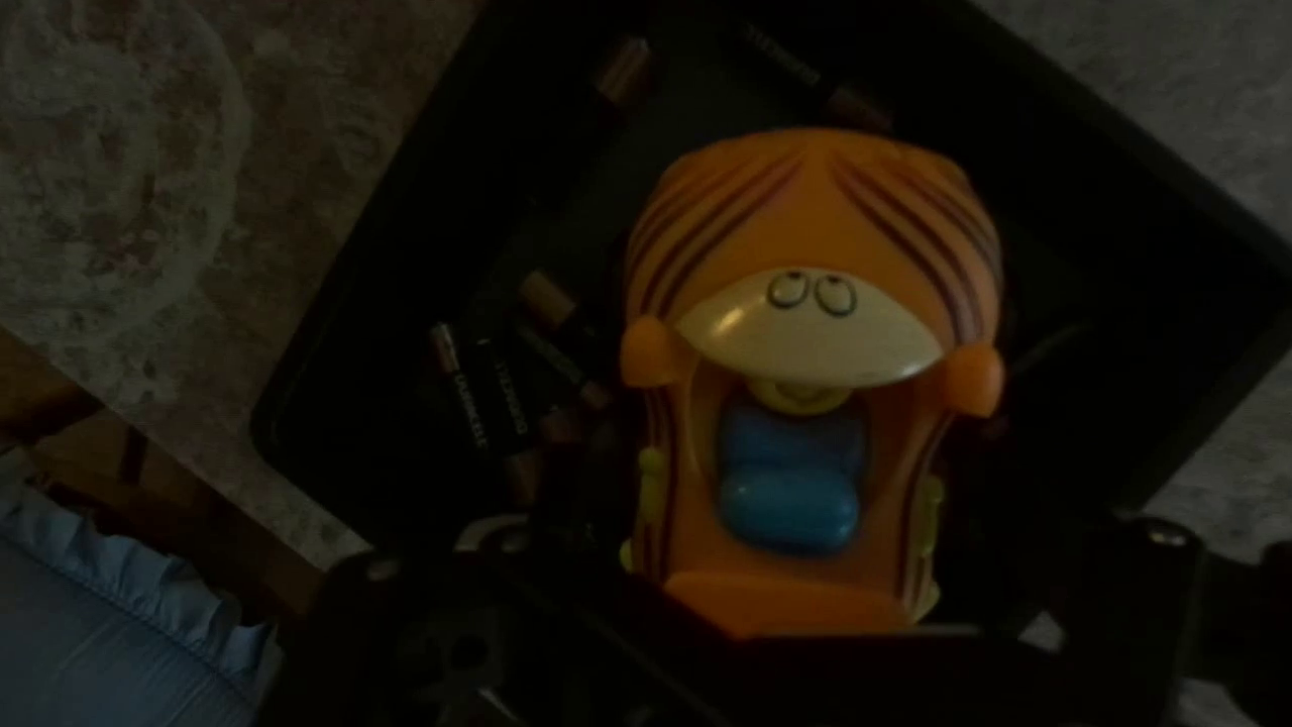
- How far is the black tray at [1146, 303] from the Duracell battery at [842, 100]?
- 3.6 in
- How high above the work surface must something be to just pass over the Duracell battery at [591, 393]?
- 0.7 in
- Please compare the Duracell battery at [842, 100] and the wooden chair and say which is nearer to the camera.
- The Duracell battery
